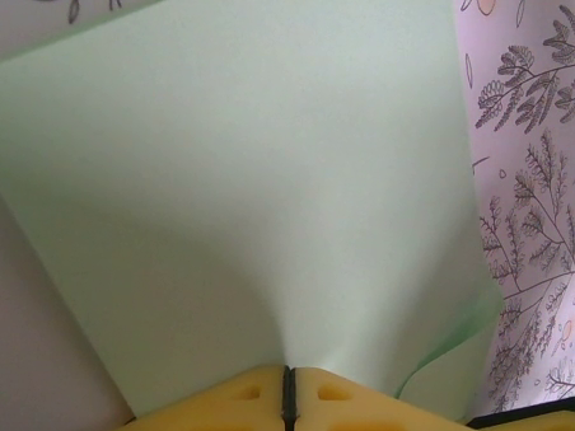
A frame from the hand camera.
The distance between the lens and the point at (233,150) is 78 mm.
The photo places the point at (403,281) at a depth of 118 mm.
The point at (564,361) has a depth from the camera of 210 mm.
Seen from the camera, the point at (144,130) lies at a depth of 68 mm.
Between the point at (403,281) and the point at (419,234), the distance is 12 mm.
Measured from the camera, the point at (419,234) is 119 mm away.
